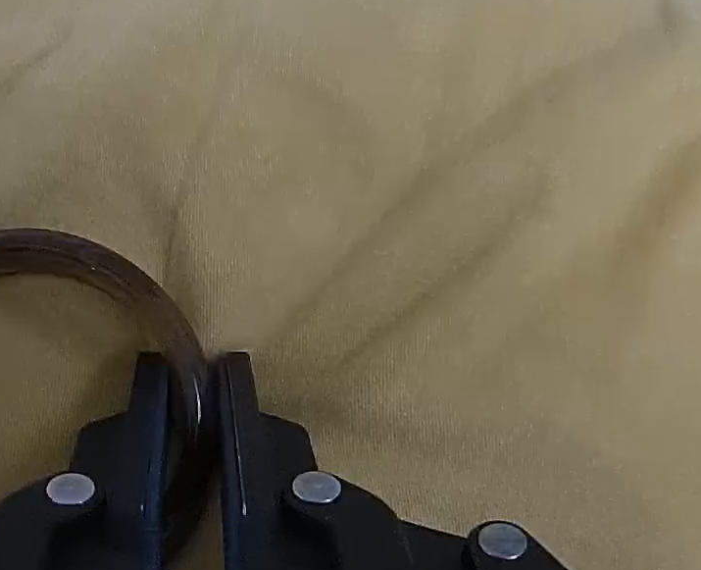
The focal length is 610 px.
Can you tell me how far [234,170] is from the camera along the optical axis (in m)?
0.128

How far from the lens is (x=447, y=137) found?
136 mm

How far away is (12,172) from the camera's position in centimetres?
12.3

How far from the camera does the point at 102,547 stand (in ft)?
0.227

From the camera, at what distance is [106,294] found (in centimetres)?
11.4

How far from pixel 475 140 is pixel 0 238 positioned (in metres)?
0.108

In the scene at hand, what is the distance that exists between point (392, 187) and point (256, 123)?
0.113 feet

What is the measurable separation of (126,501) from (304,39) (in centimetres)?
11.6

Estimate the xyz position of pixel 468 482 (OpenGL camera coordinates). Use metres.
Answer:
(0.023, -0.036, -0.107)

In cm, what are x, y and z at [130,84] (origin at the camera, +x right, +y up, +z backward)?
(-5.3, 4.9, -13.5)

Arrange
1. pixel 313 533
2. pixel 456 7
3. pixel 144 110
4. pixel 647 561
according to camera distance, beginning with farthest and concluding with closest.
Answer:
pixel 456 7 → pixel 144 110 → pixel 647 561 → pixel 313 533

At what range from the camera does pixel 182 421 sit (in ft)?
0.338

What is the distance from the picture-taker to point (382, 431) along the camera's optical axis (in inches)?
4.31

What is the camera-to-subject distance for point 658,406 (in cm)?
11.6

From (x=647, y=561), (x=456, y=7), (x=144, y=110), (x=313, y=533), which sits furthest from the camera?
(x=456, y=7)

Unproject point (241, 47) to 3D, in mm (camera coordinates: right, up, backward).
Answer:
(-26, 59, -142)

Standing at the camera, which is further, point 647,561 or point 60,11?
point 60,11

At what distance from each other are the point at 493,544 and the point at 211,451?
5.2 centimetres

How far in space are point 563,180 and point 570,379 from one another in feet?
0.153

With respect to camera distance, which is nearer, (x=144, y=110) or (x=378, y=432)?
(x=378, y=432)

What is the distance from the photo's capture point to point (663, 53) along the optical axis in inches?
6.30

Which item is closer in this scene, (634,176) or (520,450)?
(520,450)
